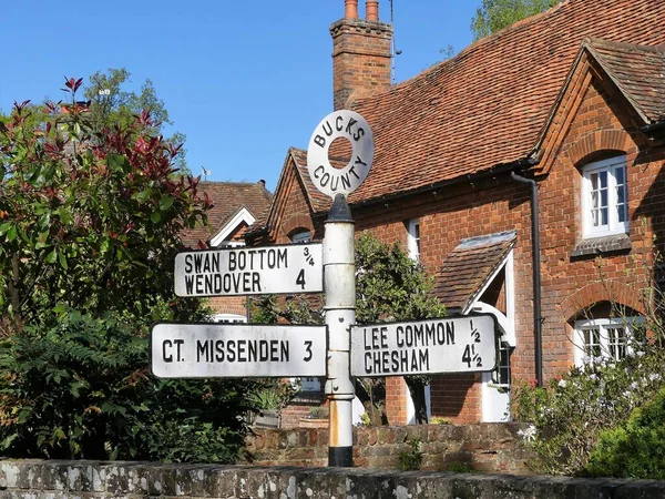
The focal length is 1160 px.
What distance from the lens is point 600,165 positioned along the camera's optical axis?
1852 centimetres

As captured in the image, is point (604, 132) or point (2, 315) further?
point (604, 132)

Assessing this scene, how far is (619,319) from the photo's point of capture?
697 inches

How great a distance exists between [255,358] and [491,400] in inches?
580

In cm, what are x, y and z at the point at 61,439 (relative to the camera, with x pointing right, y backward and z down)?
(-220, -941, 154)

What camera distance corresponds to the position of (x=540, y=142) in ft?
62.2

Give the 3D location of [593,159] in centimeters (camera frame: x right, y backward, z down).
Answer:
(417, -1855, -144)

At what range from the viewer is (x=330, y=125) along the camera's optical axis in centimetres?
641

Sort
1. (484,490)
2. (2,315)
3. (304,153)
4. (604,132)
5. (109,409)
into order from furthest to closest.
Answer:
(304,153) > (604,132) > (2,315) > (109,409) > (484,490)

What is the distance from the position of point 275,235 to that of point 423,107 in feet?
16.8

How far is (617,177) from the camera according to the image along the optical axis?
18219mm

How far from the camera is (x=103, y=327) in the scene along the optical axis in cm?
952

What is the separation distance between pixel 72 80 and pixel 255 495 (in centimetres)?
549

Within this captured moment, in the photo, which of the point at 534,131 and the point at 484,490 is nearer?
the point at 484,490

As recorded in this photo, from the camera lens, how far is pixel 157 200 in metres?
10.9

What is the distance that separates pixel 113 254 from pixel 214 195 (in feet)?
121

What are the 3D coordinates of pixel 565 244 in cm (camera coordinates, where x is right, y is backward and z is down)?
(377, -1875, -8)

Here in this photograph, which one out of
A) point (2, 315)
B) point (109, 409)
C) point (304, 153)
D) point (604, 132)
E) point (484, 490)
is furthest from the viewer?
point (304, 153)

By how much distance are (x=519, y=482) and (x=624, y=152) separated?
12986 mm

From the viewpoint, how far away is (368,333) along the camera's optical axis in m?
6.13

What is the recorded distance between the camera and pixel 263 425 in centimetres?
2630

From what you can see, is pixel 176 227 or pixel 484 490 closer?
pixel 484 490

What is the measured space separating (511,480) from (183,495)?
227 cm
